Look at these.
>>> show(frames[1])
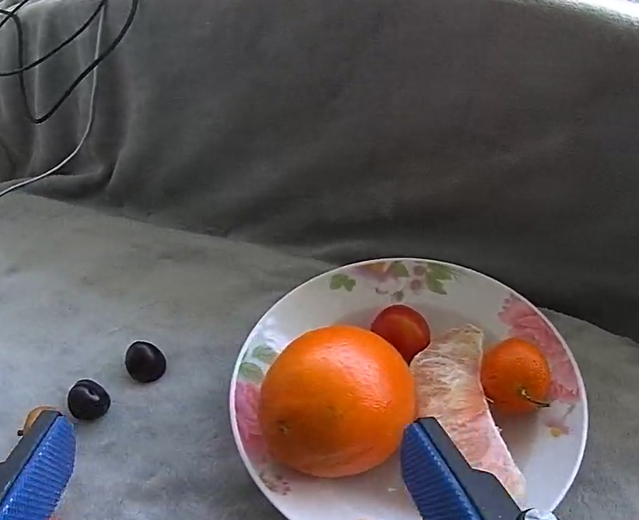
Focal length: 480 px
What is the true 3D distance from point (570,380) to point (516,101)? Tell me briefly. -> roughly 15.0 cm
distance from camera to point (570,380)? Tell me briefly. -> Roughly 21.2 cm from the viewpoint.
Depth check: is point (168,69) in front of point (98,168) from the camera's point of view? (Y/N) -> Y.
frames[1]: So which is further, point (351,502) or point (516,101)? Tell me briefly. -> Point (516,101), I'd say.
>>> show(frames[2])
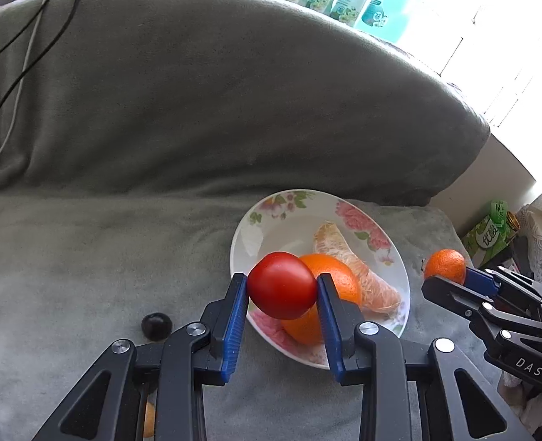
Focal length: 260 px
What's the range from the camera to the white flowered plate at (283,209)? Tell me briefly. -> 24.8 cm or so.
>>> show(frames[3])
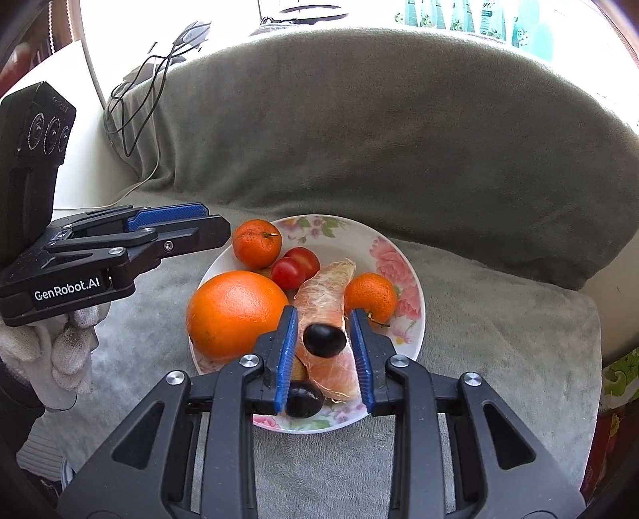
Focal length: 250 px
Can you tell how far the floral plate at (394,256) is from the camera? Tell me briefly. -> Looks like 18.3 cm.
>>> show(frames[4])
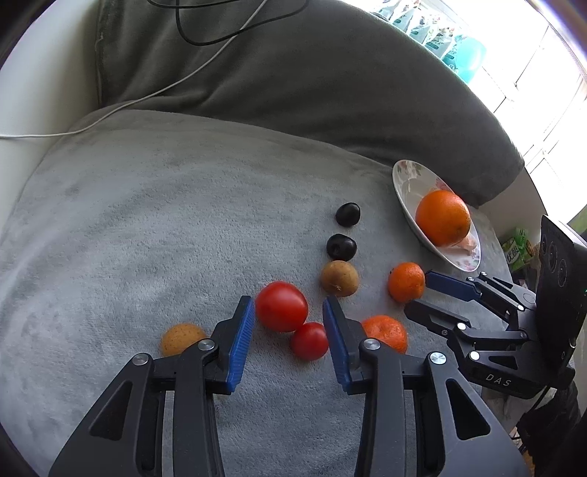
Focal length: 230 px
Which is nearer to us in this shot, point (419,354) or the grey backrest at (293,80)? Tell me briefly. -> Point (419,354) is closest.
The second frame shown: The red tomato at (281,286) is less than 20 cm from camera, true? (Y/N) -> Y.
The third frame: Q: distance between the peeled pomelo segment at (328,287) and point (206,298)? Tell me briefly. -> Estimated: 8.4 cm.
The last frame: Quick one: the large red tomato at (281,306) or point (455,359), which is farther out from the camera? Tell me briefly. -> Point (455,359) lies farther out.
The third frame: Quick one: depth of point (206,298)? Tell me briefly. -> I'd estimate 13.4 cm.
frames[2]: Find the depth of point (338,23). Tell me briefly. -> Roughly 17.9 cm.
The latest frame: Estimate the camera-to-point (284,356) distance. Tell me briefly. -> Roughly 13.1 cm.
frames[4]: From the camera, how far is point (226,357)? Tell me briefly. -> It's roughly 7.0 cm from the lens.
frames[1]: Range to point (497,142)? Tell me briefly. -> 26.4 cm or so.
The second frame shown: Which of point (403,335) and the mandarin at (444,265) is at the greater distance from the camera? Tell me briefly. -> Point (403,335).
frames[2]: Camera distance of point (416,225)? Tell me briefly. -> It's 34.3 cm away.
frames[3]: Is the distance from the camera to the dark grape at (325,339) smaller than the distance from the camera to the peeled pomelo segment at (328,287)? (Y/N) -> Y.
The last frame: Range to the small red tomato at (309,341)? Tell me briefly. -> About 12.6 cm from the camera.
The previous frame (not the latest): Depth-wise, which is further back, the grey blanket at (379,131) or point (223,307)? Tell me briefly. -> The grey blanket at (379,131) sits farther back.
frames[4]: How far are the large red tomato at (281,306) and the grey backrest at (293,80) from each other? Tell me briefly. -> Around 25.8 cm.
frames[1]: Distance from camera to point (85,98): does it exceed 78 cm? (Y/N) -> N.
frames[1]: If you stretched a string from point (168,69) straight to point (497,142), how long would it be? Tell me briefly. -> Estimated: 23.0 cm.
